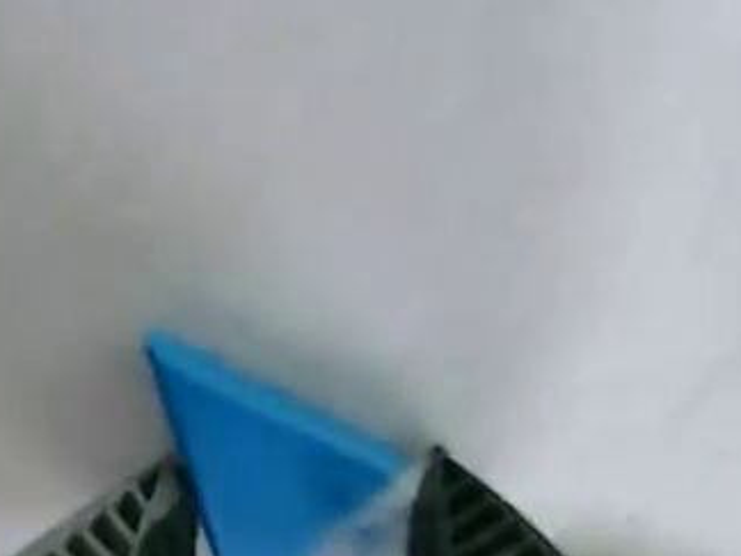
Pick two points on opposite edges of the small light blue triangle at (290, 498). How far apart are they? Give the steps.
Real span ≈ 2.5 cm
Opposite edges: (203, 528), (405, 460)
Span in the image = √((405 - 203)² + (528 - 460)²) = 213 px
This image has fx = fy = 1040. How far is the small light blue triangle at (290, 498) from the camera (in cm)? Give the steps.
Depth = focal length × real span / span in the image = 1040 × 2.5 / 213 = 12.2 cm
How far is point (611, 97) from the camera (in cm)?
11.1
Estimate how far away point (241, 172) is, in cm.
11.2
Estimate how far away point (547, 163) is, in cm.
11.3
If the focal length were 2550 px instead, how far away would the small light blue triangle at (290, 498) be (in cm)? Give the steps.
Depth = focal length × real span / span in the image = 2550 × 2.5 / 213 = 29.9 cm
